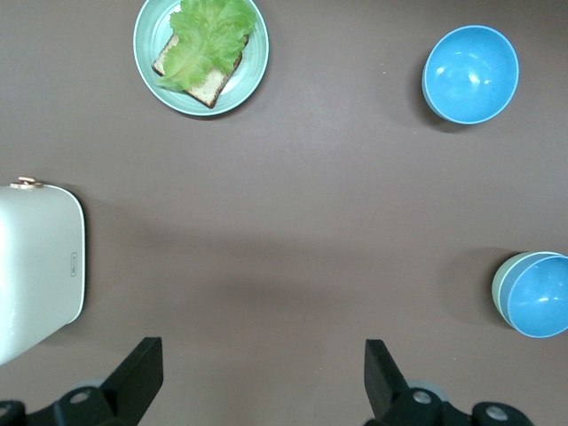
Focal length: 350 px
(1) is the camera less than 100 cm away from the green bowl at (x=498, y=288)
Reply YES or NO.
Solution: YES
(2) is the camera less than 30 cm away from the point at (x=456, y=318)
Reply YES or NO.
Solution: NO
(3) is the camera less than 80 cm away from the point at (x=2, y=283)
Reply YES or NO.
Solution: YES
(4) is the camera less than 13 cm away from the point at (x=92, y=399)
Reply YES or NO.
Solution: YES
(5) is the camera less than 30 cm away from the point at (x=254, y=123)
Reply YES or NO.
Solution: NO
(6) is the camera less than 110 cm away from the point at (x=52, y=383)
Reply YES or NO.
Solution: YES
